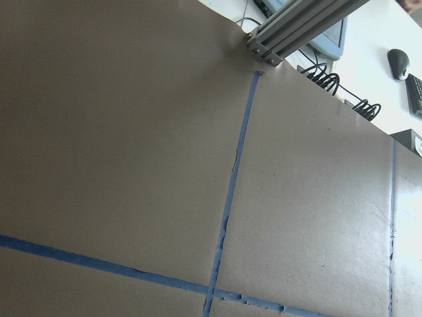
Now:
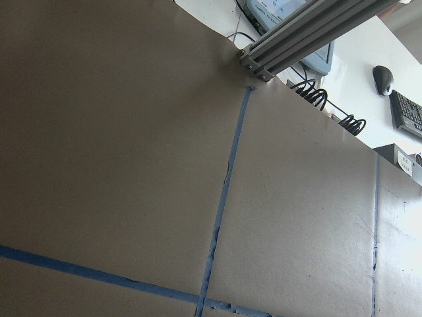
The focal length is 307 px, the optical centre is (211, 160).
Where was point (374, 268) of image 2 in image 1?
[391, 258]
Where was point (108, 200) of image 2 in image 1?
[113, 190]
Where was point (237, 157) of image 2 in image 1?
[246, 145]
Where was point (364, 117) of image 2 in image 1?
[379, 102]
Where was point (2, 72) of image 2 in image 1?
[2, 61]
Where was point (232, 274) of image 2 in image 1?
[242, 264]
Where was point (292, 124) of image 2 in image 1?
[303, 110]
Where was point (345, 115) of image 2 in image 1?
[359, 100]
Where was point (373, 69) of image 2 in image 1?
[388, 52]
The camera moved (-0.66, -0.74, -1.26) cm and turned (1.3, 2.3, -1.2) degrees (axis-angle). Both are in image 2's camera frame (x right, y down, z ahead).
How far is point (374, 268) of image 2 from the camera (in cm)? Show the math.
Match in image 1: (391, 258)
Lens distortion: small
Corrected for the turn = (391, 258) rotated by (-1.3, -2.3, 1.2) degrees = (374, 267)
Parallax in y = 267 - 268 = -1 px, too small to triangulate
Estimated depth: about 62.6 cm
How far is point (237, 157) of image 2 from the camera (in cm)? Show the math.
Match in image 1: (246, 145)
Lens distortion: small
Corrected for the turn = (246, 145) rotated by (-1.3, -2.3, 1.2) degrees = (234, 153)
Parallax in y = 153 - 157 = -4 px, too small to triangulate
Estimated depth: about 48.1 cm
